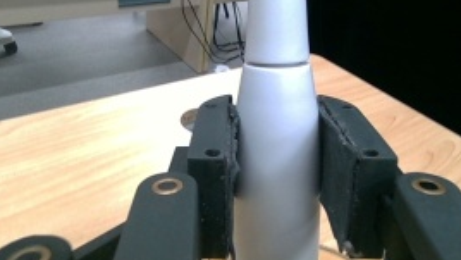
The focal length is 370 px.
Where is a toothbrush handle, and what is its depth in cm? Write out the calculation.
Position in the image: (277, 159)
Edge pixels: (238, 106), (317, 106)
Size in pixels = 317 - 238 = 79 px
Actual size: about 2.0 cm
Distance from the camera = focal length * actual size / size in pixels = 370 * 2.0 / 79 = 9.4 cm
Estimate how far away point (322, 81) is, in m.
0.499
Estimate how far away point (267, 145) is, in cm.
9.3
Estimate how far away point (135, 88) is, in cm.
148.8
